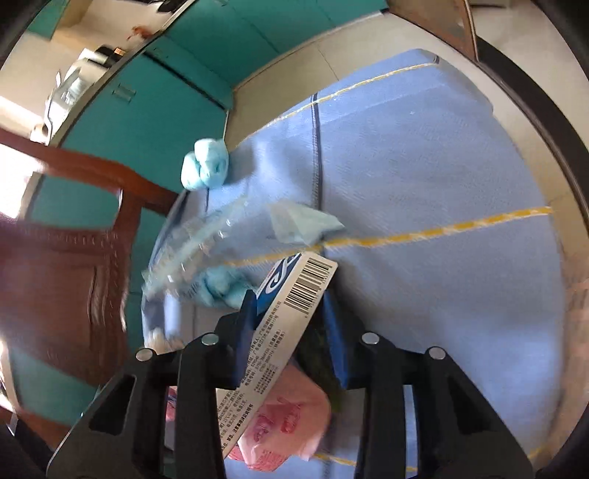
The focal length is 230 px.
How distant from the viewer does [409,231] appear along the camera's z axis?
0.119m

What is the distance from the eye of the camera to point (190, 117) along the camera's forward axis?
2.980 ft

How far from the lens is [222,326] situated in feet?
0.286

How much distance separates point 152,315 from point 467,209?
1.182ft

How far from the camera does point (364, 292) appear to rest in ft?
0.407

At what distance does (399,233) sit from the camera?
0.402 ft

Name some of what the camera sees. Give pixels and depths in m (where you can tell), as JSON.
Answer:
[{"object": "blue tablecloth", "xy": [423, 184], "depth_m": 0.120}, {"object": "clear plastic bag", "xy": [192, 243]}, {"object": "pink wrapper", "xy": [288, 430], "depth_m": 0.092}, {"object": "medicine box", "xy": [295, 295], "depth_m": 0.118}]

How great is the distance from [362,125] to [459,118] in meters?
0.079

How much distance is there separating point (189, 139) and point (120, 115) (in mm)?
356

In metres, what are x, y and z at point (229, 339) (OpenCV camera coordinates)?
(-0.024, 0.038, 0.078)

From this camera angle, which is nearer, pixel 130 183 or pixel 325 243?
pixel 325 243

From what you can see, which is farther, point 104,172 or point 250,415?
point 104,172

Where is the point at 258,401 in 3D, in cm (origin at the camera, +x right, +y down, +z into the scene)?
(-1.6, 7.9, 8.9)

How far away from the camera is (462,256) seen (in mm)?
96

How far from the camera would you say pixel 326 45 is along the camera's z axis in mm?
954

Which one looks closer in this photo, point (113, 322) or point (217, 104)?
point (113, 322)

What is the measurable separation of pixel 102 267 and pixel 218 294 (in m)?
0.176

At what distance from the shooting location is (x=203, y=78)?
103.9cm
